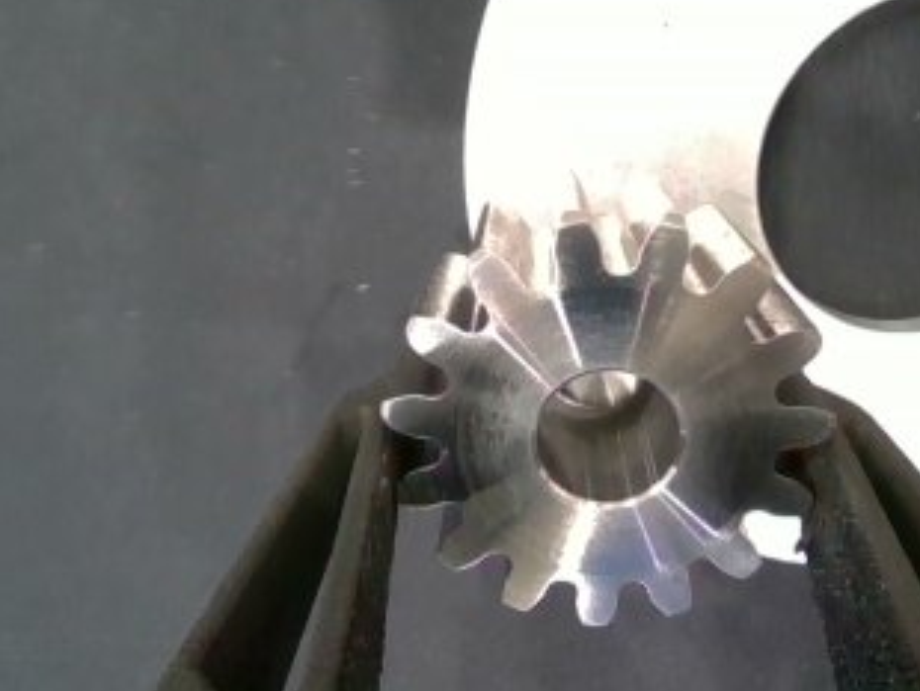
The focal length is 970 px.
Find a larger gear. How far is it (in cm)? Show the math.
Position in the image: (609, 425)
Endpoints: (576, 211), (631, 583)
Apparent size = sqrt((631 - 576)^2 + (583 - 211)^2) = 376 px
Real size ≈ 4.3 cm
Depth = focal length * real size / apparent size = 970 * 4.3 / 376 = 11.1 cm
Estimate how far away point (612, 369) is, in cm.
10.2
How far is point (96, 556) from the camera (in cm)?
18.5
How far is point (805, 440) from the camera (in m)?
0.107
